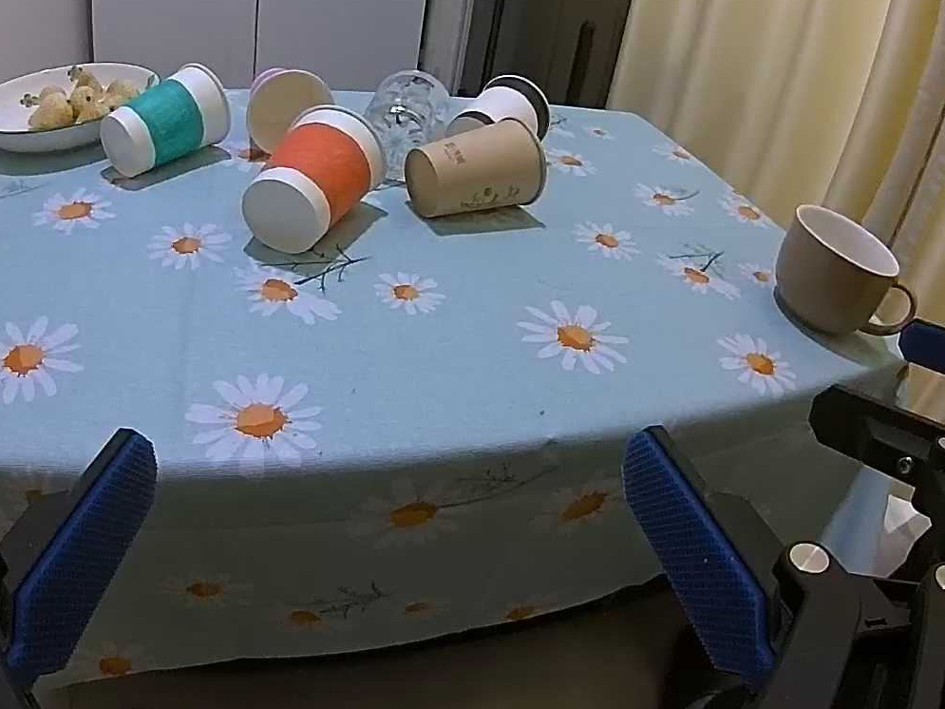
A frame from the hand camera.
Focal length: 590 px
**If this image were mirrored left-to-right, would the dark lid then be to the right or left of the tan mug?
[A] left [B] right**
B

**Suppose a gust pushed the dark lid leftward in the camera's view. Would that bring it nearer to the tan mug side to side?
[A] yes [B] no**
B

**Where would you grab the teal-sleeved cup at (165, 119), its left or right side, to pull it out toward the nearest side edge of the image?
[A] left [B] right**
A

**If the camera's far clipping plane were pulled steadily inward, which of the orange-sleeved cup at (312, 190) or the dark lid would get clipped first?
[A] the orange-sleeved cup [B] the dark lid**
B

**Scanning sideways across the image, starting from which edge, right or left, would the orange-sleeved cup at (312, 190) turn up sooner?
[A] right [B] left**
B

